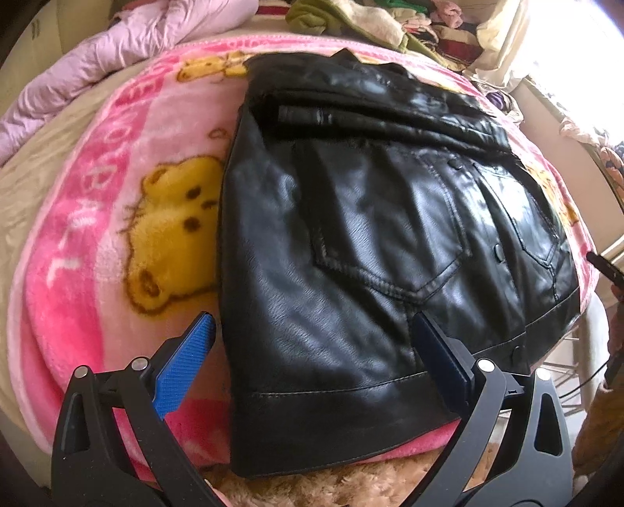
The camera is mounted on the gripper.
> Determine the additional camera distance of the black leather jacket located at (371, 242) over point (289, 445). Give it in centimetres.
7.5cm
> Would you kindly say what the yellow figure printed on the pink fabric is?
It is a cartoon teddy bear.
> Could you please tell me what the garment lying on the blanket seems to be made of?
It seems to be made of leather or a leather-like material.
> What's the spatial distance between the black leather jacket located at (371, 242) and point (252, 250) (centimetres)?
7.6cm
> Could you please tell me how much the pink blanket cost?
Sorry, the photo can't show its price.
